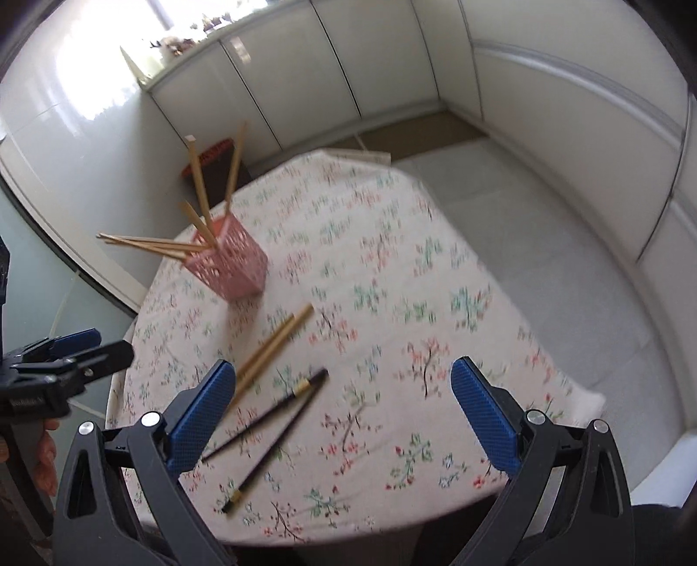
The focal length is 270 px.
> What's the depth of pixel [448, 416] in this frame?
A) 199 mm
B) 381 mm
A
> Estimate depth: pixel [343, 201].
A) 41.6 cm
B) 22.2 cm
A
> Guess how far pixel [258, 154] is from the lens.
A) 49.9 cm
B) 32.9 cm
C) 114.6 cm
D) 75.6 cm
C
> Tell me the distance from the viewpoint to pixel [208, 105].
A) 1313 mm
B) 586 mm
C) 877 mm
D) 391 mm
C
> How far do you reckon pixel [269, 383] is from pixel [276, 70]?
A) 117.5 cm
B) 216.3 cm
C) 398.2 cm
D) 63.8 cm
A
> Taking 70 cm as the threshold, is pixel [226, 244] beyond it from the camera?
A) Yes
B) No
B
